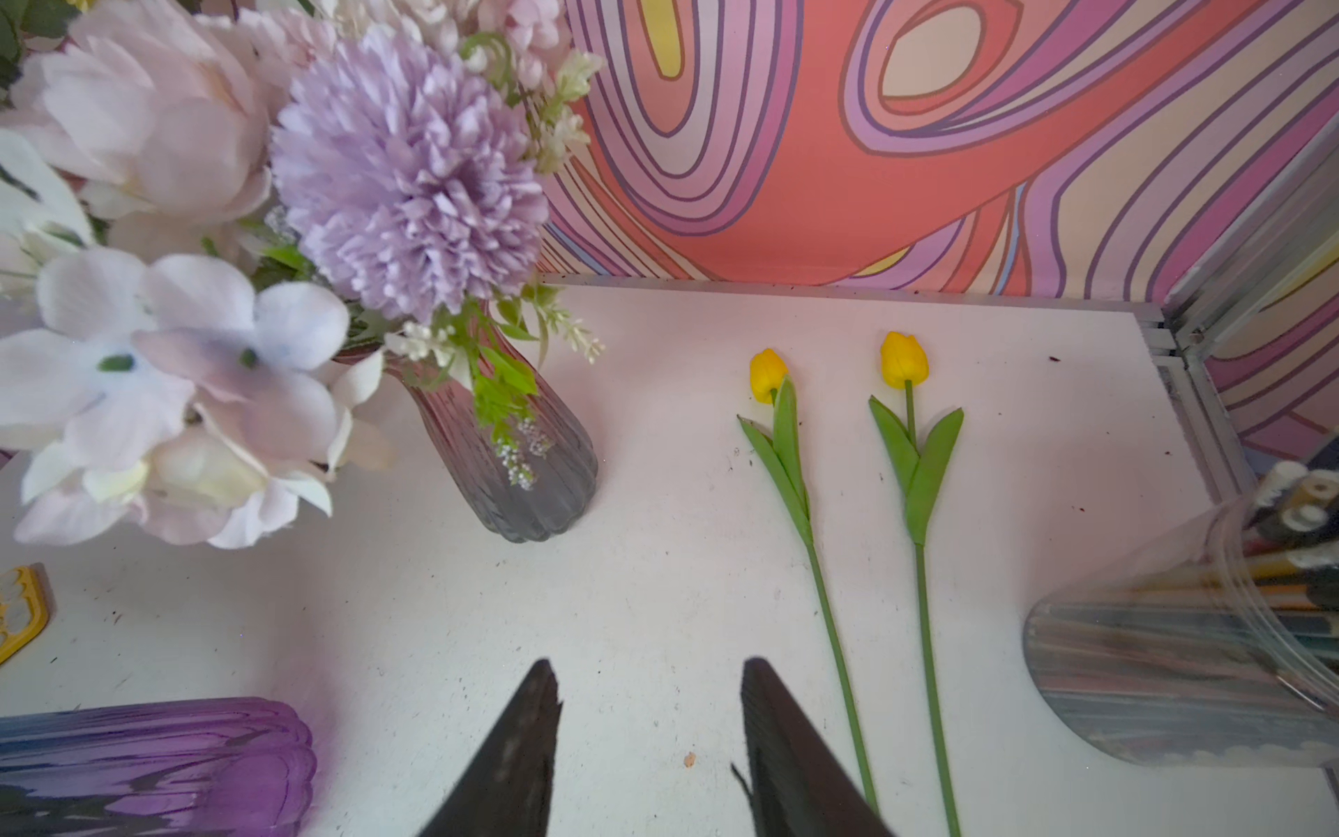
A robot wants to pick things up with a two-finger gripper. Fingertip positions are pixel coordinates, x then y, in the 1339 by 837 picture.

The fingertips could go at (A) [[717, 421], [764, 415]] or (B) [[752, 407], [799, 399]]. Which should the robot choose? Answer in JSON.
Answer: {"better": "B", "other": "slips"}

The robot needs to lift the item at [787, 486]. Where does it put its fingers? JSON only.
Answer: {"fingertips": [[727, 435], [813, 422]]}

